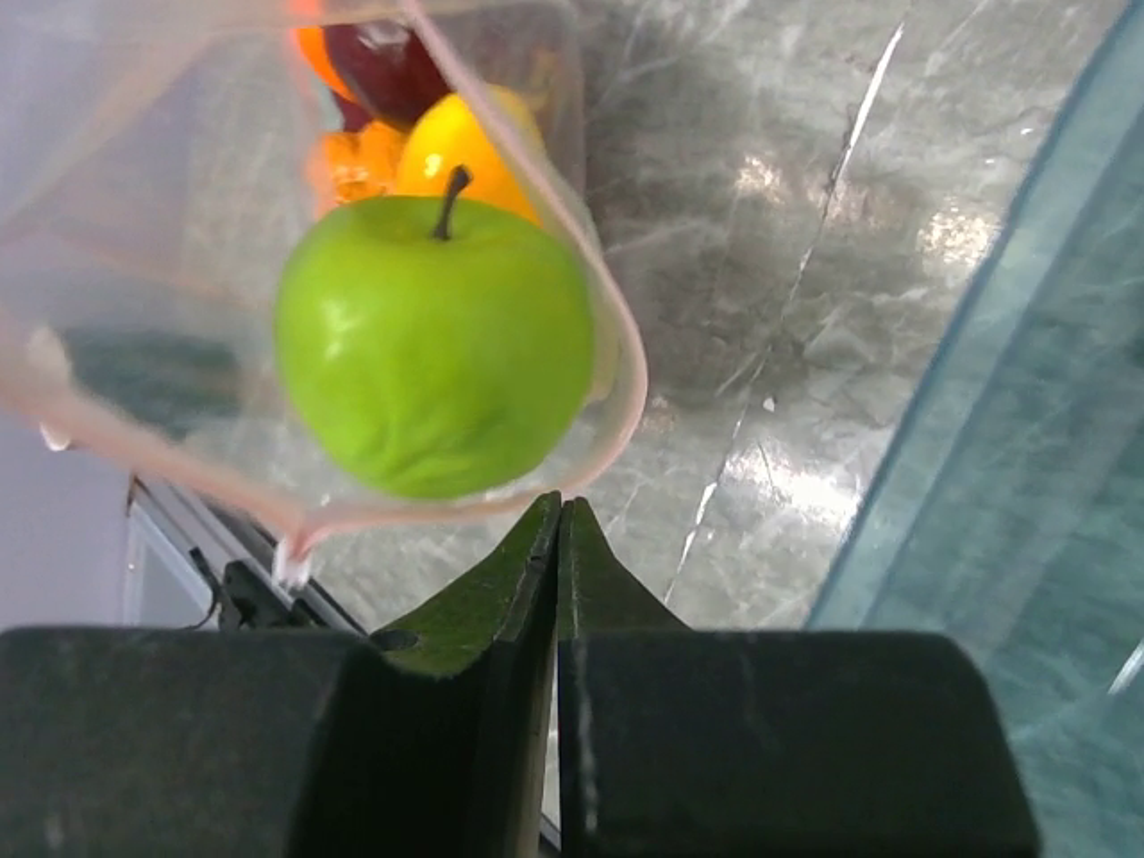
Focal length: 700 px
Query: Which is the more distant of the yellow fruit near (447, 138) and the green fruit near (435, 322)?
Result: yellow fruit
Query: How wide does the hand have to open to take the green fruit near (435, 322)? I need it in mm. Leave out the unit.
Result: 76
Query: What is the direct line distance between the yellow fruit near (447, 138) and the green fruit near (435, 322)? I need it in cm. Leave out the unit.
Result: 9.7
